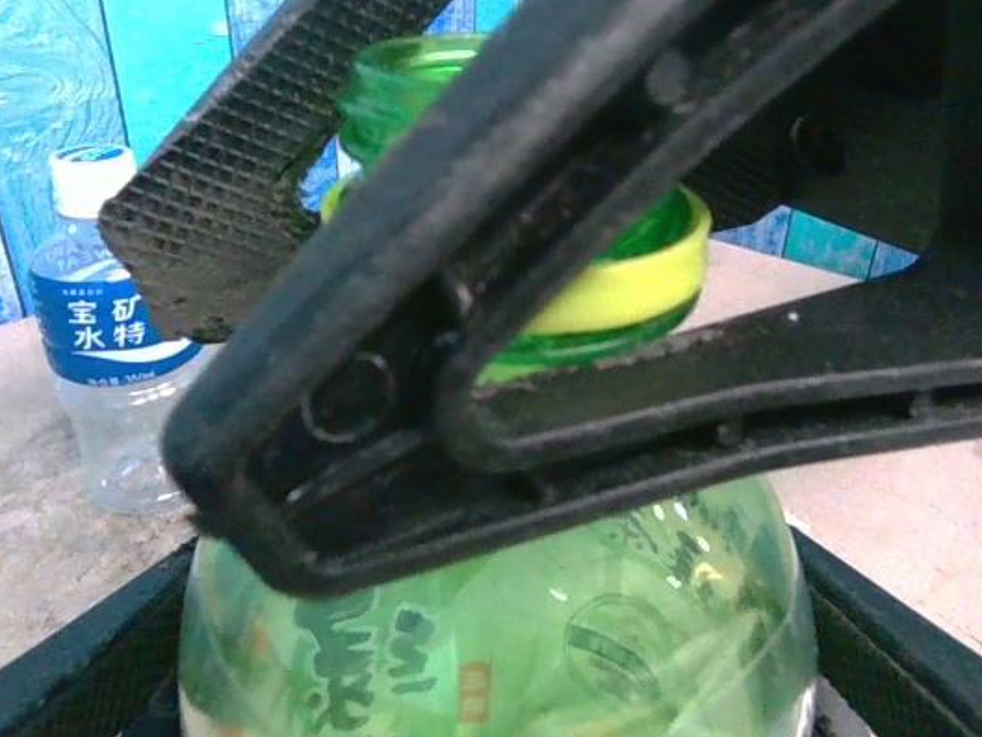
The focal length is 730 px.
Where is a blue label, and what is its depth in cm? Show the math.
Position in the image: (103, 340)
Edges: (106, 263), (129, 383)
Apparent size = sqrt((129 - 106)**2 + (383 - 263)**2) = 122 px
True size ~ 5.0 cm
Distance = focal length * true size / apparent size = 730 * 5.0 / 122 = 29.9 cm
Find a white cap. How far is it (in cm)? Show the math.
Position in the image: (90, 175)
Edges: (93, 145), (93, 218)
Apparent size = 218 - 145 = 73 px
True size ~ 2.9 cm
Distance = focal length * true size / apparent size = 730 * 2.9 / 73 = 29.0 cm
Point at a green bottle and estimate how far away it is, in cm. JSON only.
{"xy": [646, 633], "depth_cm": 6.1}
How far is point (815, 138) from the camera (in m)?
0.092
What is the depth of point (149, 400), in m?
0.304
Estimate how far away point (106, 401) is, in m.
0.297
